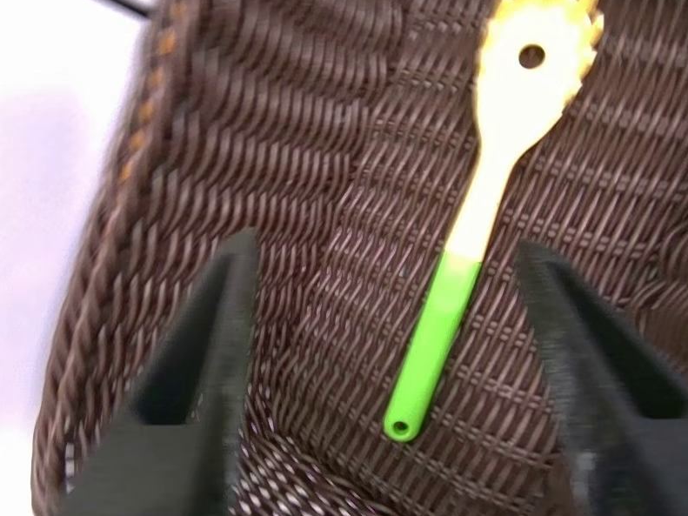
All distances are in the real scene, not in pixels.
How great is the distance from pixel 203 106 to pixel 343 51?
6.7 cm

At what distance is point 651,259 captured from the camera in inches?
7.47

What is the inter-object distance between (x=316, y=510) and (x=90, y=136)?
0.165 m

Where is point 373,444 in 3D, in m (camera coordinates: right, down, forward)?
(0.013, 0.079, 0.236)

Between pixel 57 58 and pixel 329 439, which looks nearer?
pixel 57 58

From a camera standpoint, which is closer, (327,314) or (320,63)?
(320,63)

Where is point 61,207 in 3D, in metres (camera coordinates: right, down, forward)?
(-0.088, -0.016, 0.174)

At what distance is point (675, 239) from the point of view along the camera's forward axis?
18.5cm

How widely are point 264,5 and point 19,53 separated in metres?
0.076

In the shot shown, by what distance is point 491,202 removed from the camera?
200 mm

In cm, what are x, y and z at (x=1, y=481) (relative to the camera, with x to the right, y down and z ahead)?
(-12.9, 8.4, 20.8)

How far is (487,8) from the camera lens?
8.68 inches

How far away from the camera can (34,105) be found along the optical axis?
0.154m

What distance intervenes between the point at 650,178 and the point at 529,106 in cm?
4.8

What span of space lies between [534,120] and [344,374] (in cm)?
12.9

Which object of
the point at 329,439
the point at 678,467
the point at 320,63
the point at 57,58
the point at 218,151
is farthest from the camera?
the point at 329,439

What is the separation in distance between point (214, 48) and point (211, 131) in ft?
0.088

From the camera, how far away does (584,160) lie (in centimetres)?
20.1

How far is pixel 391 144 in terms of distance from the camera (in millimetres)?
239

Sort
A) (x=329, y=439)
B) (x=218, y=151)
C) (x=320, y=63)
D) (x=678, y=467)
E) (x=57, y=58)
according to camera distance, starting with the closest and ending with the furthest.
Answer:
(x=678, y=467), (x=57, y=58), (x=218, y=151), (x=320, y=63), (x=329, y=439)

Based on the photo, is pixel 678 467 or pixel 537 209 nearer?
pixel 678 467

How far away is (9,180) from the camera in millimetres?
158

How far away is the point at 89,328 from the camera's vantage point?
18.6 centimetres
